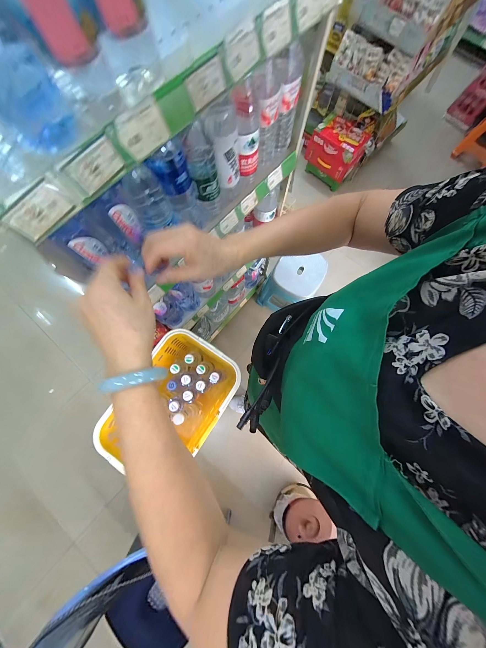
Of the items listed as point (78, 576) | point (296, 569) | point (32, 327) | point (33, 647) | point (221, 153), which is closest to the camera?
point (296, 569)

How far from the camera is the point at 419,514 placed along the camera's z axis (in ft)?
0.403

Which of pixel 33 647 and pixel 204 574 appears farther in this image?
pixel 33 647

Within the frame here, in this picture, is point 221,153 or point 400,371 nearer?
point 400,371

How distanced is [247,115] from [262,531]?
1634mm

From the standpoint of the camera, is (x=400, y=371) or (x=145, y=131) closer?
(x=400, y=371)

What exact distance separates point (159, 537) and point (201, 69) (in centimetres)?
49.5

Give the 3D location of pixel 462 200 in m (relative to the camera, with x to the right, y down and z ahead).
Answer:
(0.216, -0.121, 0.205)

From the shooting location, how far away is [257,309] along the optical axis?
1483 millimetres

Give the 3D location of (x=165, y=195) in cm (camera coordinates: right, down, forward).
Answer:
(-14.3, -23.8, 38.6)

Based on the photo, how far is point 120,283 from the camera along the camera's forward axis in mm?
223

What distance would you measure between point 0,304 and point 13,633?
5.835 feet

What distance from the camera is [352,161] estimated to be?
57.28 inches

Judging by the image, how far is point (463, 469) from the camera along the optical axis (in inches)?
4.93

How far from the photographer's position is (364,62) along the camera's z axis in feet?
3.615

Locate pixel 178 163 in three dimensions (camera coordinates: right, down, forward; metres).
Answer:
(-0.109, -0.274, 0.354)

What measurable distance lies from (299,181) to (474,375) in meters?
1.960

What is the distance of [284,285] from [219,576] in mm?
1033

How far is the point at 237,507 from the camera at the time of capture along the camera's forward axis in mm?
1170

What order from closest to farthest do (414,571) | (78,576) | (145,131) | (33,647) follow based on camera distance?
(414,571) → (145,131) → (33,647) → (78,576)

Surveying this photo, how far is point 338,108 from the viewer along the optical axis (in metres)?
1.373

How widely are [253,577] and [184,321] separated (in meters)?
0.754

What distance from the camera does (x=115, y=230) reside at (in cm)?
34.9
